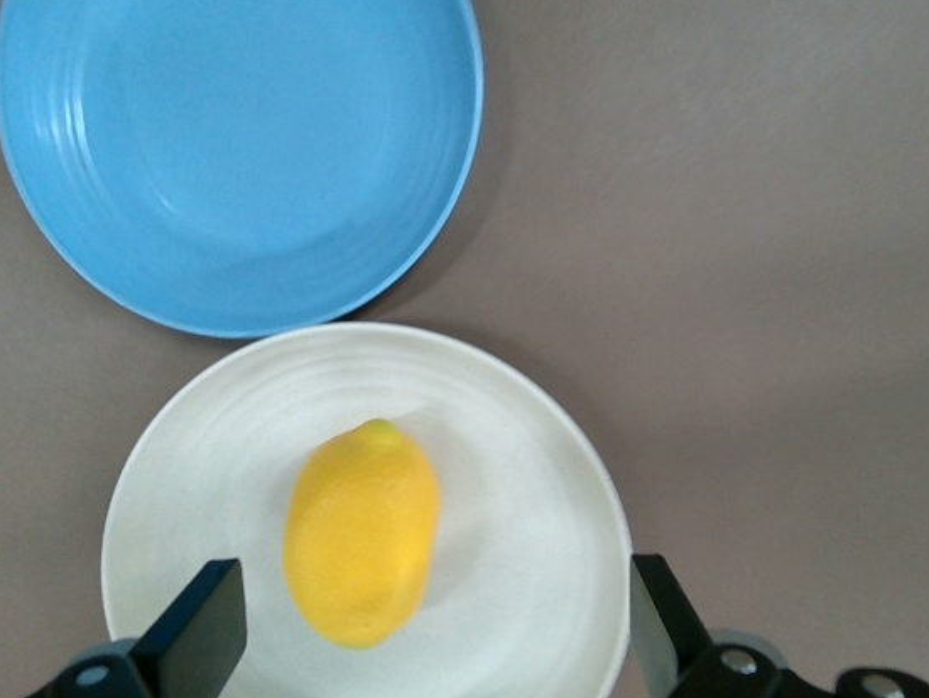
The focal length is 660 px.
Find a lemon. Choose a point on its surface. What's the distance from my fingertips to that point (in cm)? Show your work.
Where the fingertips would meet: pixel (437, 568), depth ~ 16.4 cm
Lemon: pixel (362, 523), depth ~ 24.7 cm
Forward = object depth - fingertip depth = 24.7 - 16.4 = 8.3 cm
Right of the fingertips ~ -3.4 cm
Down from the fingertips ~ 1.3 cm
Distance = sqrt(forward**2 + right**2 + down**2) = sqrt(8.3**2 + (-3.4)**2 + 1.3**2) = 9.1 cm
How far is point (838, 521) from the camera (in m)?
0.29
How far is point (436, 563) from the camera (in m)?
0.28
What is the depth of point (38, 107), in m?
0.26
